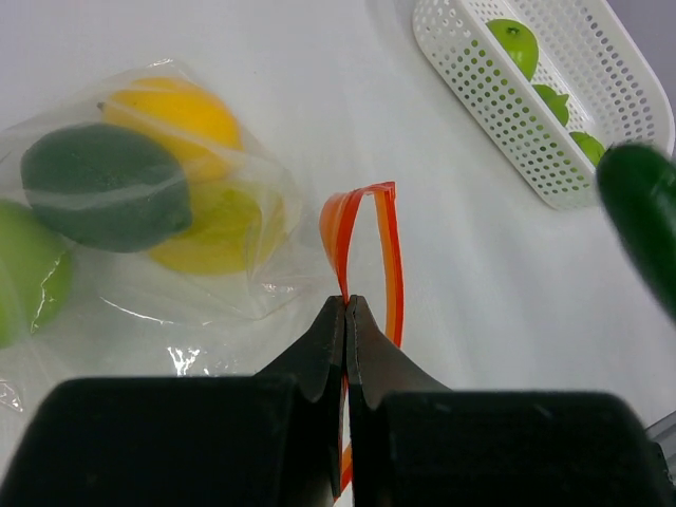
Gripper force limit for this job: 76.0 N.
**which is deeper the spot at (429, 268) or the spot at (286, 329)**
the spot at (429, 268)

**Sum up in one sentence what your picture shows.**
It shows a gripper holding an orange-edged strip over a pale surface, with a clear bag of yellow and green produce-like items on one side and a white basket on the other.

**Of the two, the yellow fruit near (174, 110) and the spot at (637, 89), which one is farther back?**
the spot at (637, 89)

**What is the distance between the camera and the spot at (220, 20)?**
34.5 cm

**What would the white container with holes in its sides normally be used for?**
It's normally used for holding or storing small items.

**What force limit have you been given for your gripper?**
My gripper force limit is 76.0 N.

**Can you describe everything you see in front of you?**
My dark gripper is holding an orange-edged strip above a pale surface. To the left is a clear plastic bag with yellow and green items that look like fruit or vegetables, and at the top right is a white perforated basket with green items inside. A blurry green object also pokes in from the right edge.

